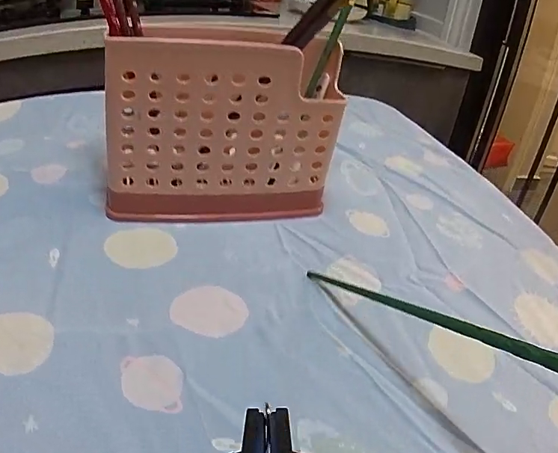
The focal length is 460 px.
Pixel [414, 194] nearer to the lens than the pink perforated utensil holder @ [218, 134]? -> no
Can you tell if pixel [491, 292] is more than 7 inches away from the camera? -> yes
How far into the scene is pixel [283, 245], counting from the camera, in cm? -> 35.4 centimeters
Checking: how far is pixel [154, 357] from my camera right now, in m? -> 0.246 meters
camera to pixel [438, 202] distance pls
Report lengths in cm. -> 46.8 centimeters
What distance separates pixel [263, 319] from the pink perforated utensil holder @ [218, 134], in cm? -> 13.9 centimeters
